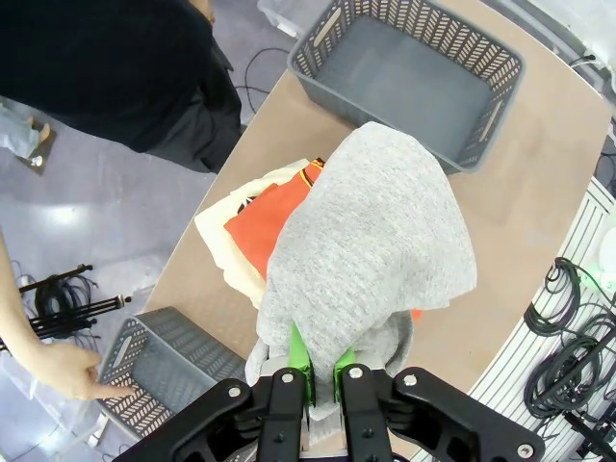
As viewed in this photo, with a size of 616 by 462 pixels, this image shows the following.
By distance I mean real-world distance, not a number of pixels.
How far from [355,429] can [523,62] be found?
1.776ft

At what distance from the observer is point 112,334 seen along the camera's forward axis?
62.67 inches

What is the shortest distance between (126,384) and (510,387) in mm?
853

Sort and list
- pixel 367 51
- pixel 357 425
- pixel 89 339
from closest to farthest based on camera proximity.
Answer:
1. pixel 357 425
2. pixel 367 51
3. pixel 89 339

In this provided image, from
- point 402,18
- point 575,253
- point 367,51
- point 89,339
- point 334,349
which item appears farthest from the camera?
point 89,339

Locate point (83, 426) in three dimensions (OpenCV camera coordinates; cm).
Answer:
(-143.8, 125.8, 166.4)

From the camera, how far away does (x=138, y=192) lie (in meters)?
1.55

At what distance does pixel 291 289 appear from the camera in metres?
0.13

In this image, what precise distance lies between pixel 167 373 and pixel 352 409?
0.64 metres

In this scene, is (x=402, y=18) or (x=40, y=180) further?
(x=40, y=180)

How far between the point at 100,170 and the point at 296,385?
186.7cm

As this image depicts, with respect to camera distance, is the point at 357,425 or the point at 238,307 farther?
the point at 238,307

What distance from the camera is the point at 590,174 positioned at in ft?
1.66

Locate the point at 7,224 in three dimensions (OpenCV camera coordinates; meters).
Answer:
(-2.005, -0.049, 1.716)

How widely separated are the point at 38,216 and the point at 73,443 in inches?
61.05

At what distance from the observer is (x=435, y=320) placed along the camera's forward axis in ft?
1.81

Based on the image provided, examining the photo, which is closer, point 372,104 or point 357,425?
point 357,425

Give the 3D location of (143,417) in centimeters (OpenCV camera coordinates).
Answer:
(-30.7, 35.1, 54.5)

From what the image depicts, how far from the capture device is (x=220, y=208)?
0.52m

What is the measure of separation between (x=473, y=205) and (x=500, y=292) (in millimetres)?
161

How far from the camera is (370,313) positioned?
12.8cm

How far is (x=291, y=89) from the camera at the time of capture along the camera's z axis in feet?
1.88

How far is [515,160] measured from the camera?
52.7 cm
